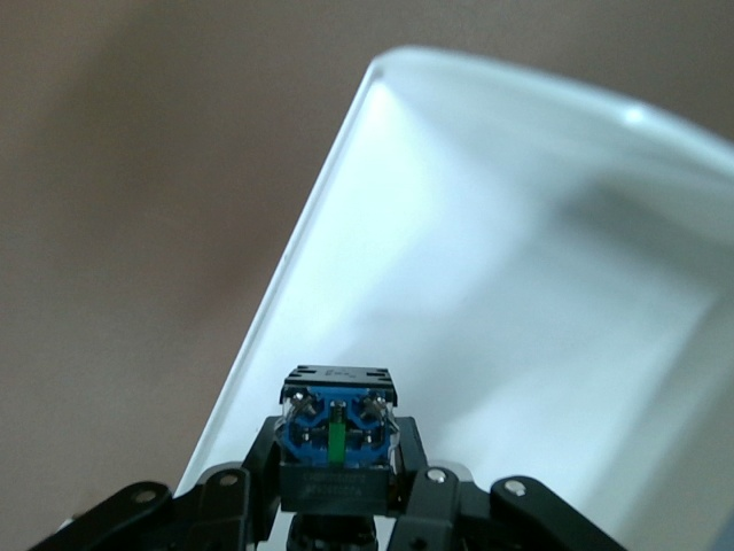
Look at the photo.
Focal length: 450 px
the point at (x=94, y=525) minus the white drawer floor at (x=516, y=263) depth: -19.2 cm
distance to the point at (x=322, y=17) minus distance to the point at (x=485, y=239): 7.1 cm
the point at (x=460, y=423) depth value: 28.1 cm
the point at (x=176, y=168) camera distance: 37.8 cm
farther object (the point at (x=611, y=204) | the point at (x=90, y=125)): The point at (x=90, y=125)
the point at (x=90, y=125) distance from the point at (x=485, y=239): 34.2 cm
